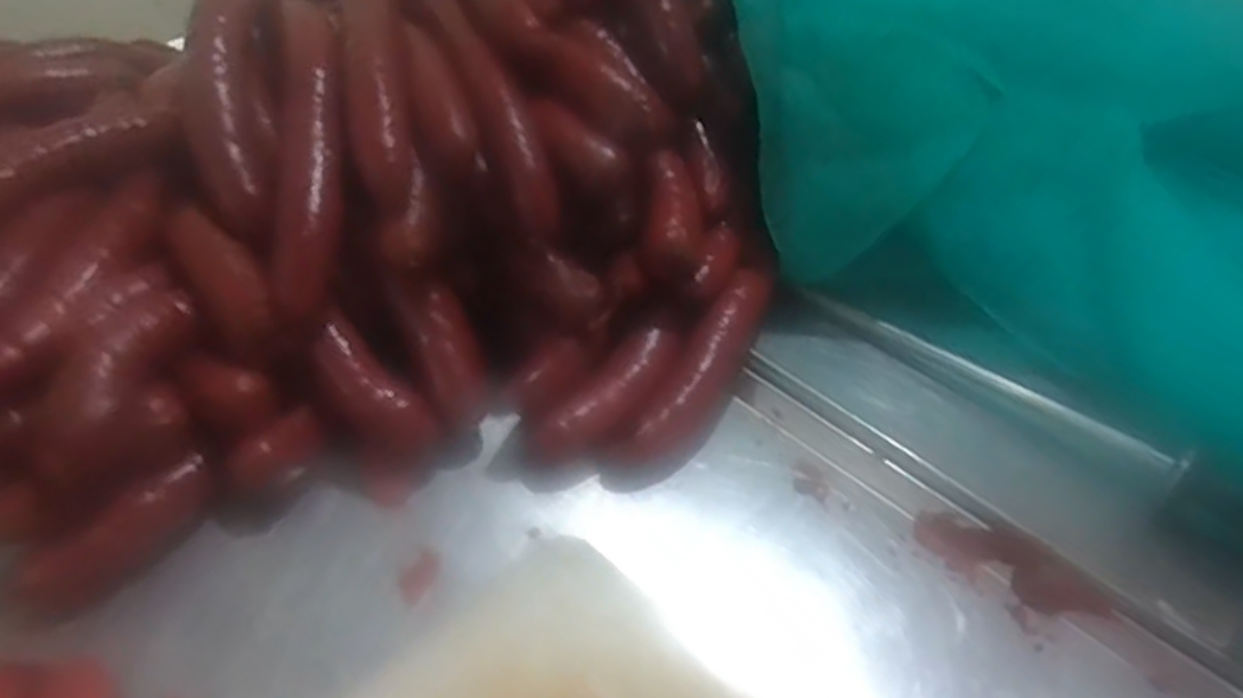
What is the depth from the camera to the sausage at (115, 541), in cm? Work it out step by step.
Edges: (26, 601), (213, 477)
True size parallel to the image plane ≈ 12.0 cm
Size in pixels = √((213 - 26)² + (601 - 477)²) = 224 px
Focal length ≈ 830 px
Depth = focal length · true size / size in pixels = 830 · 12.0 / 224 = 44.5 cm
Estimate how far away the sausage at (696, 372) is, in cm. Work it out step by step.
Edges: (771, 278), (616, 491)
True size parallel to the image plane ≈ 17.0 cm
Size in pixels = √((771 - 616)² + (491 - 278)²) = 263 px
Depth = focal length · true size / size in pixels = 830 · 17.0 / 263 = 53.7 cm
